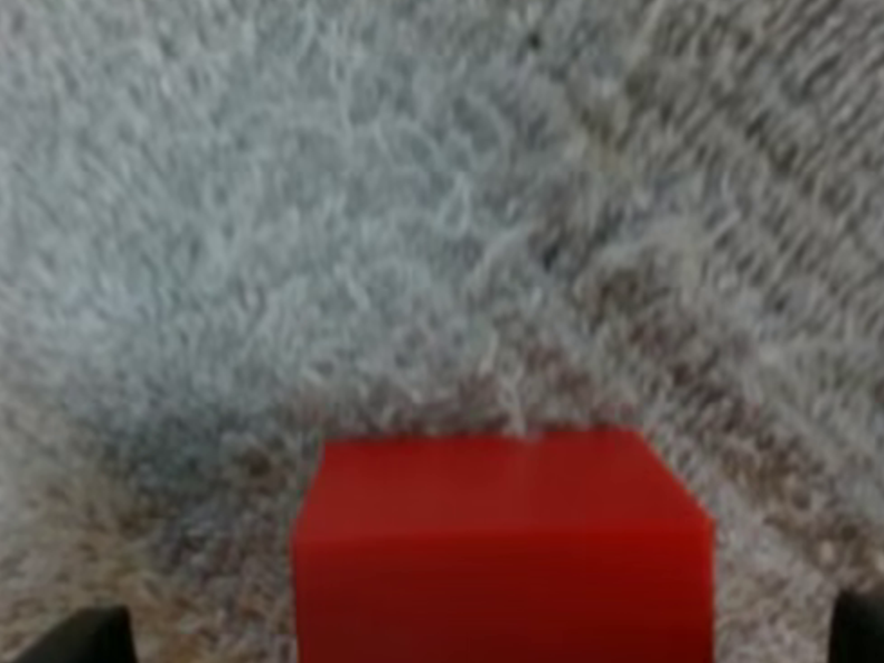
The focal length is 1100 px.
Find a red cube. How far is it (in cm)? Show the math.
Location: (507, 595)
Endpoints: (297, 618), (711, 618)
Size in pixels = 711 − 297 = 414 px
Real size ≈ 3.9 cm
Depth = focal length × real size / size in pixels = 1100 × 3.9 / 414 = 10.4 cm
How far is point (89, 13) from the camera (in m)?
0.123
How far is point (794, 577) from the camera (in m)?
0.140
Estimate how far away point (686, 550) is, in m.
0.102
